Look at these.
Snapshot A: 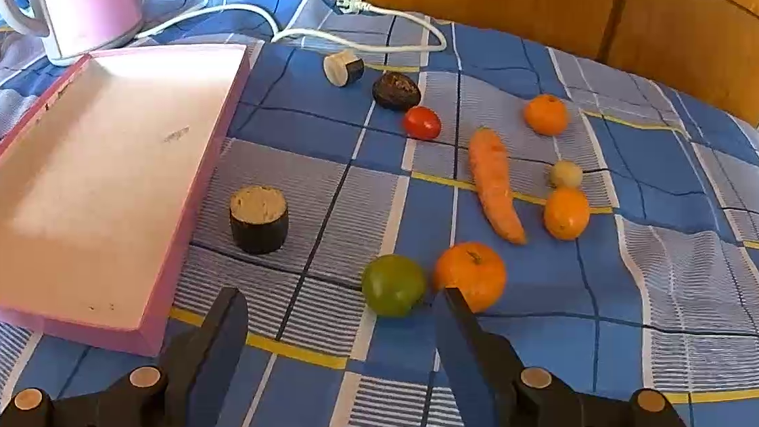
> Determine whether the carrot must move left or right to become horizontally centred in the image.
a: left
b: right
a
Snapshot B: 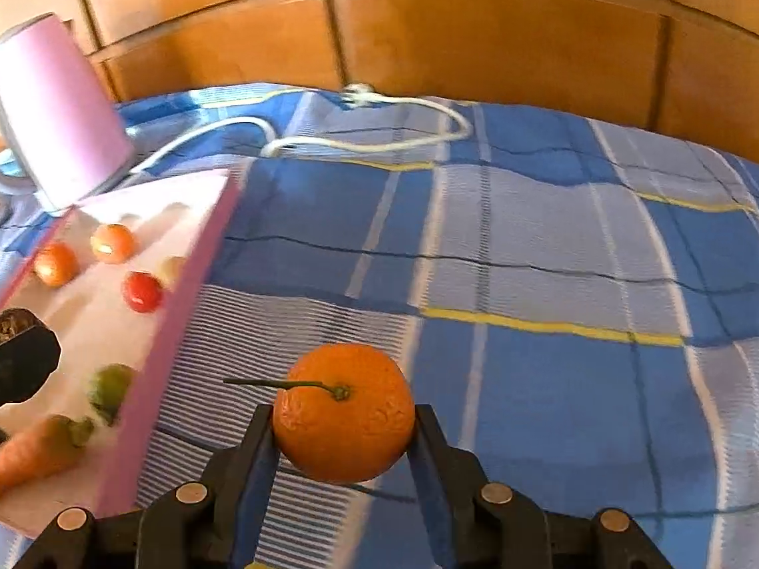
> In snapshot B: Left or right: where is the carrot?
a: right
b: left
b
